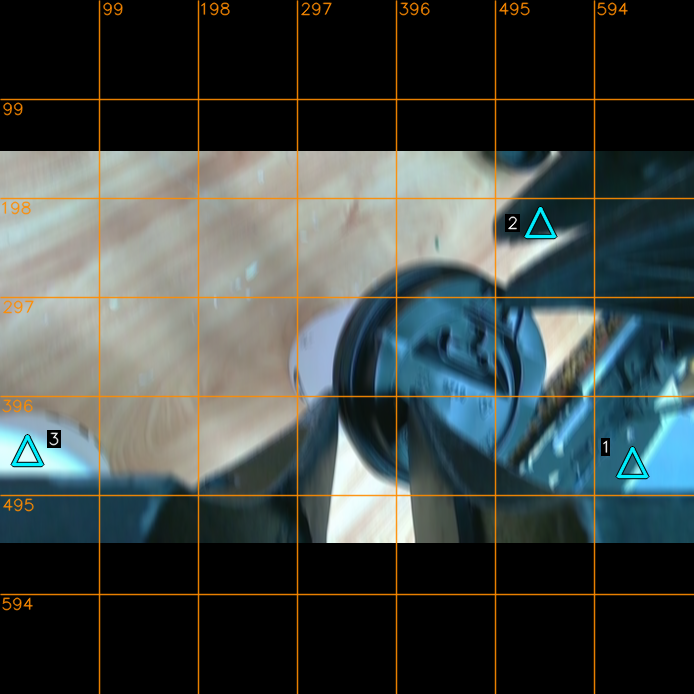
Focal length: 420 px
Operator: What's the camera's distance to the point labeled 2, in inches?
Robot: approx. 6.3 inches
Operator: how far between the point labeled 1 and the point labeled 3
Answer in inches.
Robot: approx. 18.5 inches
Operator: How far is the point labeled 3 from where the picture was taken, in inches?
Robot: approx. 4.3 inches
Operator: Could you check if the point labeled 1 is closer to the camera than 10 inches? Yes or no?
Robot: no
